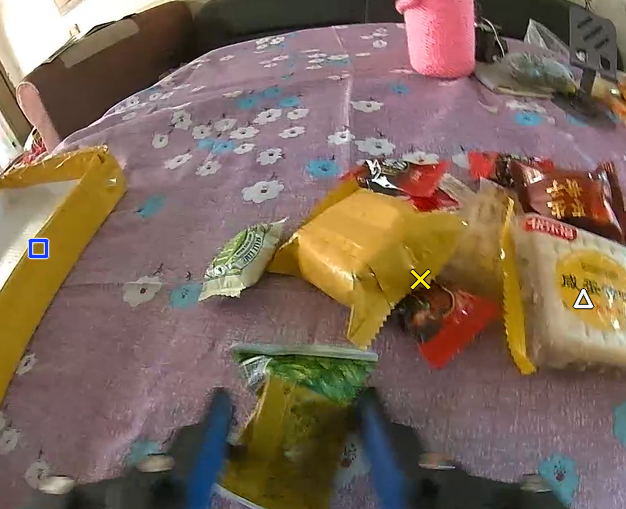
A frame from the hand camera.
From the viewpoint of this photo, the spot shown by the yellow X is twelve centimetres away.
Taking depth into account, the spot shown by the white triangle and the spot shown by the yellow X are seven centimetres apart.
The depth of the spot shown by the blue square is seventeen centimetres.
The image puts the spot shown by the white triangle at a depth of eleven centimetres.
